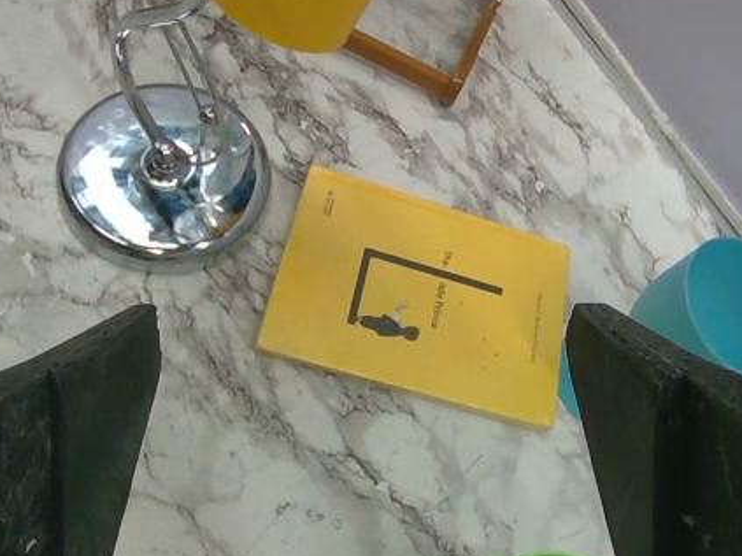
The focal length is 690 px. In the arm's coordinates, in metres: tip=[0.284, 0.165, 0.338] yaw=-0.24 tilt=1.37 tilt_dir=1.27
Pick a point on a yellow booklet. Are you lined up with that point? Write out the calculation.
Yellow booklet: pixel (411, 293)
Spot straight below the gripper: (236, 494)
Error right in the image ≈ 0.110 m
Error up in the image ≈ 0.137 m
Image right, in the arm's axes = (cos(yaw), sin(yaw)) = (cos(-0.24), sin(-0.24)) = (0.971, -0.238)
Image up, in the arm's axes = (-sin(yaw), cos(yaw)) = (0.238, 0.971)
Move = error right × image right + error up × image up = 0.110 × (0.971, -0.238) + 0.137 × (0.238, 0.971) = (0.139, 0.107) m
Goal = tip + move = (0.284, 0.165) + (0.139, 0.107) = (0.423, 0.272) m
Length of the move = √(0.139² + 0.107²) = 0.175 m
Lined up (within 0.02 m)? 0.175 ≥ 0.02, so no
